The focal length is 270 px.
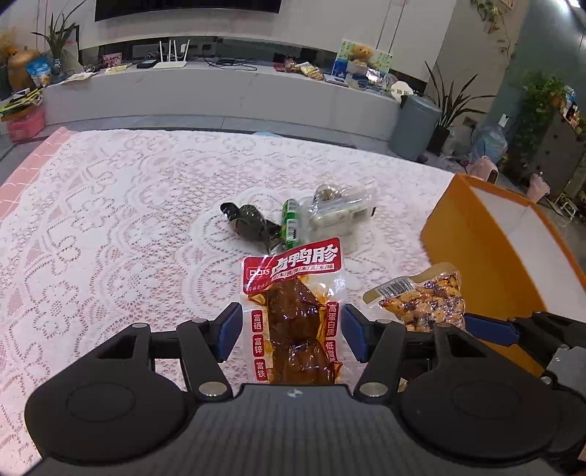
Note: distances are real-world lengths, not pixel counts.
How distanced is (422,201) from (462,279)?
0.21m

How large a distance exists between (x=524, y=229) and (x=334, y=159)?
0.38 metres

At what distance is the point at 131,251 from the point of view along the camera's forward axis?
0.843 ft

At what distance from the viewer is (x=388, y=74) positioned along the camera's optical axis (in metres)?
1.56

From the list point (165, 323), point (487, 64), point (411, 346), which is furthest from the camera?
point (487, 64)

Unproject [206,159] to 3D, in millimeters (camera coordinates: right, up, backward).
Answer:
(-140, 136, -406)

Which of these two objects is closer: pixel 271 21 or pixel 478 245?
pixel 478 245

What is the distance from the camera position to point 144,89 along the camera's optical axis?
126.6 cm

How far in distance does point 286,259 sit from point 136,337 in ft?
0.33

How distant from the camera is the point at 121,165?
357 millimetres

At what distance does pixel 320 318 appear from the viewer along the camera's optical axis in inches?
5.55

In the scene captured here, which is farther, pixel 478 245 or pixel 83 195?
pixel 83 195

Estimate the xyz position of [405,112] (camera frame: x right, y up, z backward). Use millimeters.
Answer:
(694, 826, -1461)

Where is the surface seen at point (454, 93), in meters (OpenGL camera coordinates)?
(1.229, 1.156, -1.588)

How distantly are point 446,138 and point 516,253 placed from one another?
1972 mm

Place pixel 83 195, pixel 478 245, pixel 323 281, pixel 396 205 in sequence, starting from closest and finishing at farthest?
pixel 323 281
pixel 478 245
pixel 83 195
pixel 396 205

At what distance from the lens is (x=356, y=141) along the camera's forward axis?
1.61m

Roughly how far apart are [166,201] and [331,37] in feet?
5.66

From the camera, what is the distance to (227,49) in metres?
1.44

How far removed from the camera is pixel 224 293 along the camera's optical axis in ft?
0.82

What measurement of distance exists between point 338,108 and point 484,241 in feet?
5.07

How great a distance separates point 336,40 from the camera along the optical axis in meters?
1.40
